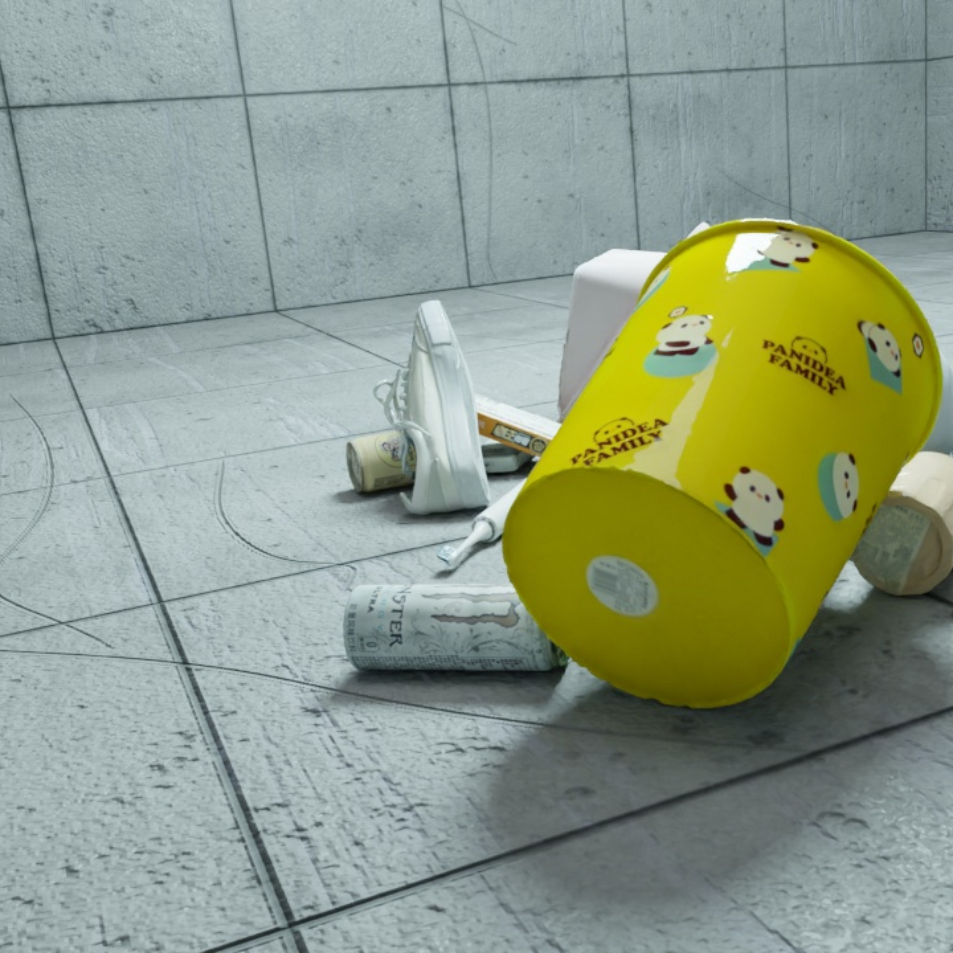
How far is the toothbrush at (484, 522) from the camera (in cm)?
110.4
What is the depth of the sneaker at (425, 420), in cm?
122.7
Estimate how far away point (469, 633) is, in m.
0.787
